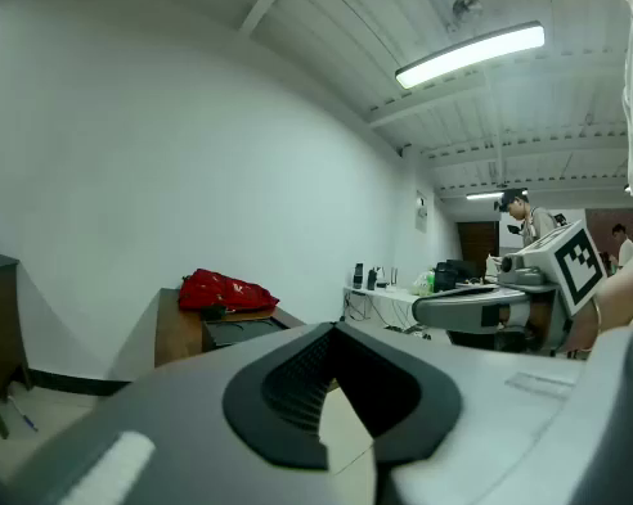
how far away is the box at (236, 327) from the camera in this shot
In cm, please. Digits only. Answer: 56.3
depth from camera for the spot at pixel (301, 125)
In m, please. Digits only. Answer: 1.448
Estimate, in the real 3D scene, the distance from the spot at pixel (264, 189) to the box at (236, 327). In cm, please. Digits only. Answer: 100.9
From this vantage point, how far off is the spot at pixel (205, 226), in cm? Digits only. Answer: 107.9
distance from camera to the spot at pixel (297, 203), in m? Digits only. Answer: 1.501
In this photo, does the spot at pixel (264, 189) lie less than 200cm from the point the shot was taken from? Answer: Yes
